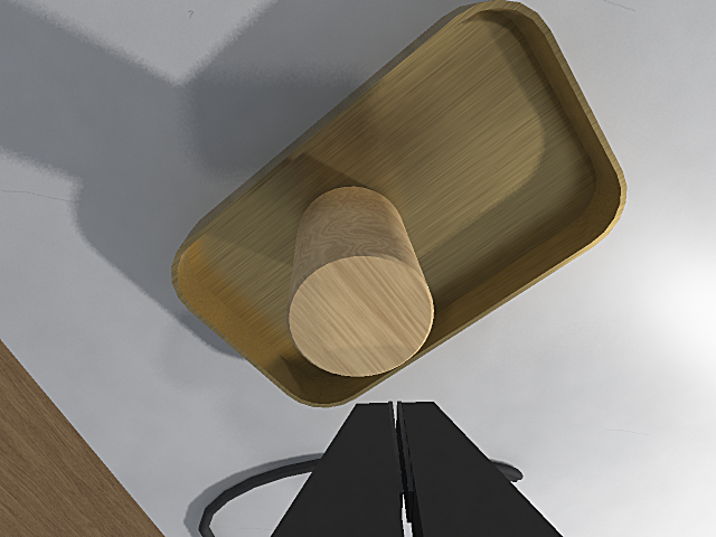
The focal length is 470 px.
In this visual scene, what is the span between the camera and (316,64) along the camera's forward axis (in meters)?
0.18

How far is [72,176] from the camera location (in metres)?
0.19

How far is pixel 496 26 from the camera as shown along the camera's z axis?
174 mm

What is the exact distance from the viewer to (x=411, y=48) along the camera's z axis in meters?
0.17

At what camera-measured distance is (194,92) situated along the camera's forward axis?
0.18 m

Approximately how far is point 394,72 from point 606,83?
0.300 feet

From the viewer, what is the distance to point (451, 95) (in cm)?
18.4

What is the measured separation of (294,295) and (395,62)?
0.09m

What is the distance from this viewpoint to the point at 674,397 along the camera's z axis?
0.27m

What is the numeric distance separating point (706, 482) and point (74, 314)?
0.39 meters

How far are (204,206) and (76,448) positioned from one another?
4.973 ft

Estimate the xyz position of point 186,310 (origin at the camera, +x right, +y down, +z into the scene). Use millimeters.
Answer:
(-82, 20, 224)

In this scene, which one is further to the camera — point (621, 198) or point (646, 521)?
point (646, 521)

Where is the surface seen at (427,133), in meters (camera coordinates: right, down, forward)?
(0.028, -0.054, 0.190)

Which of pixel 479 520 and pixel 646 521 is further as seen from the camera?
pixel 646 521

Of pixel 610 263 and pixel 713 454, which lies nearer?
pixel 610 263

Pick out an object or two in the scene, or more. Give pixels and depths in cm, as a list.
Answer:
- cylinder (356, 285): 14.4 cm
- tray (450, 169): 19.7 cm

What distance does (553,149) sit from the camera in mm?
196
